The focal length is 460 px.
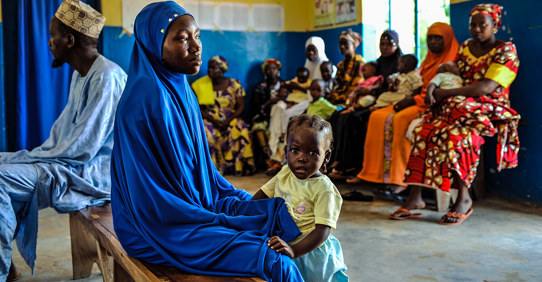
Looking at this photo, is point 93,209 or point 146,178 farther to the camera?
point 93,209

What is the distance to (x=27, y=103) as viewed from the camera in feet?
21.8

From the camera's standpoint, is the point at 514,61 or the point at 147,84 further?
the point at 514,61

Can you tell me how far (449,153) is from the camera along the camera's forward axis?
4.03 meters

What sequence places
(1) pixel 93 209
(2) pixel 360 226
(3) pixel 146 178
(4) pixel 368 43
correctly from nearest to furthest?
(3) pixel 146 178
(1) pixel 93 209
(2) pixel 360 226
(4) pixel 368 43

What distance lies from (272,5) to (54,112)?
13.3 ft

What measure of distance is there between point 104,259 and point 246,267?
1.20 meters

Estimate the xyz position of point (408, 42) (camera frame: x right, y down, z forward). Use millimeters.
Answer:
(1994, -1431, 6660)

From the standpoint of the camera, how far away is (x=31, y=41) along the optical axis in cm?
657

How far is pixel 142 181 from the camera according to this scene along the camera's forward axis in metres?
1.69

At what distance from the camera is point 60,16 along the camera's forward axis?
2951 mm

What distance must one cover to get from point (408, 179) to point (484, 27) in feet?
5.14

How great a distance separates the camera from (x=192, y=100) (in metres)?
2.01

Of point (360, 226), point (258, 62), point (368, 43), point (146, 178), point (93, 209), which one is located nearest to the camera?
point (146, 178)

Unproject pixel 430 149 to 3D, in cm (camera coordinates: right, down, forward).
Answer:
(147, 8, 422)

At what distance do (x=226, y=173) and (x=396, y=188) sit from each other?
2.95 metres

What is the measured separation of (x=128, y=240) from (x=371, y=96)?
4.19 meters

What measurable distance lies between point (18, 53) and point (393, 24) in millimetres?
5478

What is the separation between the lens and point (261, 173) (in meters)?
7.31

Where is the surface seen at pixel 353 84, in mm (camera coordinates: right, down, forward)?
(1111, -757, 6160)

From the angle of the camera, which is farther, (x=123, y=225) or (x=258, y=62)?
(x=258, y=62)

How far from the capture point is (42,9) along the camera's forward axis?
21.6 feet

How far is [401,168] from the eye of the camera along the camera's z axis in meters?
4.69
